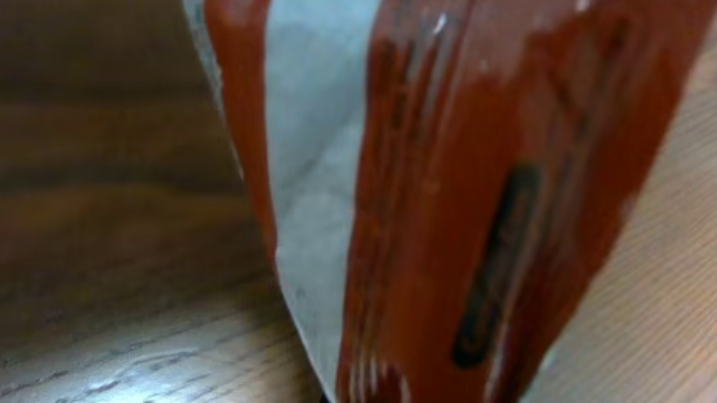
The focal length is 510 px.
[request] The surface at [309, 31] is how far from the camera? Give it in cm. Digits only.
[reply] 9
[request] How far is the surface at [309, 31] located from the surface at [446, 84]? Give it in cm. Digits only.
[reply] 3
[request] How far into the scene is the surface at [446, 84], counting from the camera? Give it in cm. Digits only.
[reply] 8
